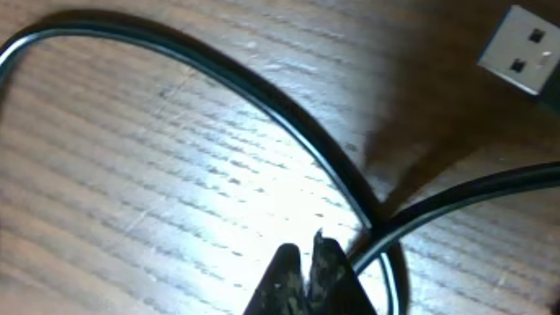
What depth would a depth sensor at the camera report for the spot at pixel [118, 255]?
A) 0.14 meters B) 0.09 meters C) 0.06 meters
A

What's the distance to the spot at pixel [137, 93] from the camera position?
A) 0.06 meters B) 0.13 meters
B

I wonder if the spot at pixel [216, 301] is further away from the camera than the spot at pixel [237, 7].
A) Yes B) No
A

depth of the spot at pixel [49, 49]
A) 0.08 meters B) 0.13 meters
B

